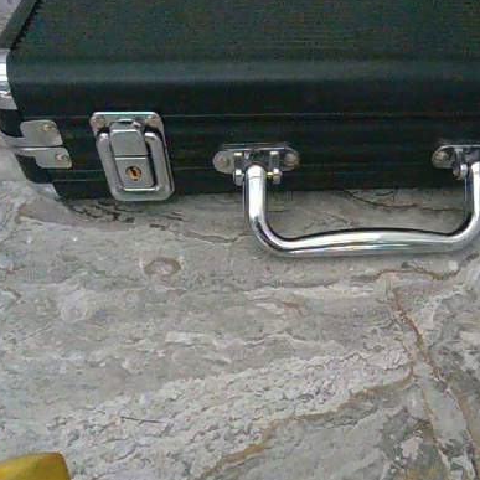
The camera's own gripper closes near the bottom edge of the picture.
<question>fingertips to the black case located at (x=341, y=67), full move in tool frame pls
(Unit: cm)</question>
<answer>1.3 to the right, 7.0 up, 13.7 forward</answer>
